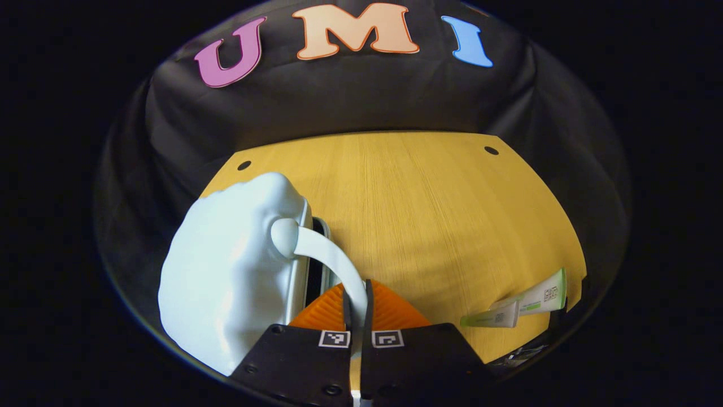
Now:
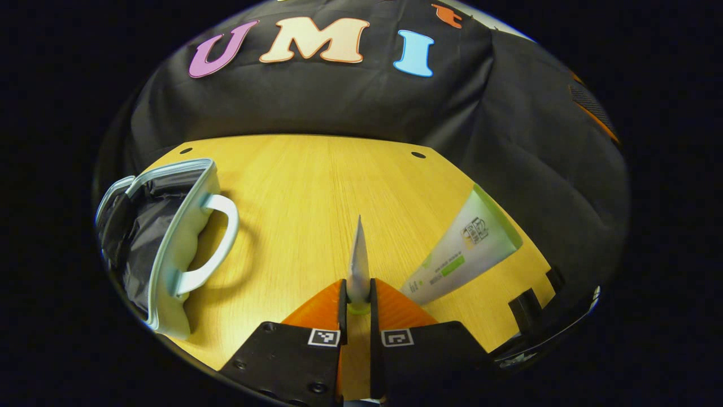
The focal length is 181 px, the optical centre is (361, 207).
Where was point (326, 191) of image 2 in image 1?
[430, 216]
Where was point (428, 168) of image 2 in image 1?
[502, 166]
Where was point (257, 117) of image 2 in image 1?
[317, 119]
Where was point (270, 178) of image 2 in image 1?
[370, 203]
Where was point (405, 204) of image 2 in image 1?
[494, 223]
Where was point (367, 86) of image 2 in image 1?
[433, 78]
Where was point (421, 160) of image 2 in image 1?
[494, 157]
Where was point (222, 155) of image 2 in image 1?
[292, 166]
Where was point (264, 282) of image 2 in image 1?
hidden
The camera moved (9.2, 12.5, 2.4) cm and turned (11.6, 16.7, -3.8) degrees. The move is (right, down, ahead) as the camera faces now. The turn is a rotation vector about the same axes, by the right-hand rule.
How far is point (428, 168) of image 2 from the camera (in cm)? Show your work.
Same point in image 1: (502, 166)
Lens distortion: too large to triangulate
Depth by eye ≈ 49.1 cm
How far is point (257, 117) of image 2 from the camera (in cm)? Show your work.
Same point in image 1: (317, 119)
Lens distortion: too large to triangulate
Depth by eye ≈ 48.4 cm
